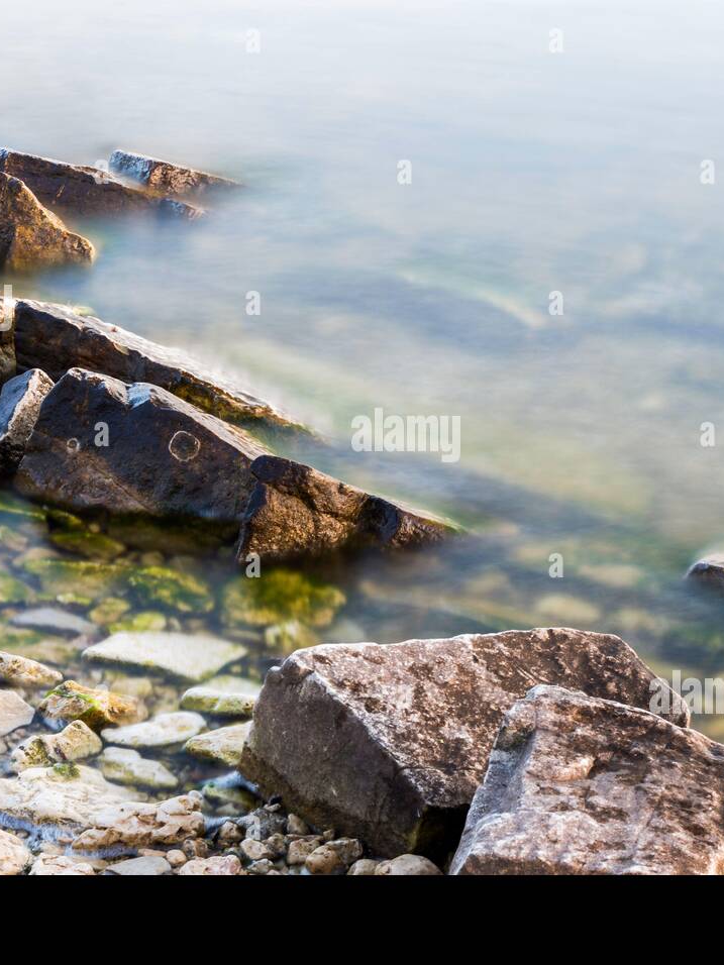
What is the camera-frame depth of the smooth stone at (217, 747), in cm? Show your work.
Opposite edges: (184, 744), (244, 744)
Physical size across the line of sight: about 26.7 cm
Apparent size = 244 - 184 = 60 px
Focal length: about 1180 px
Distance from the camera = focal length * physical size / apparent size = 1180 * 26.7 / 60 = 525.1 cm
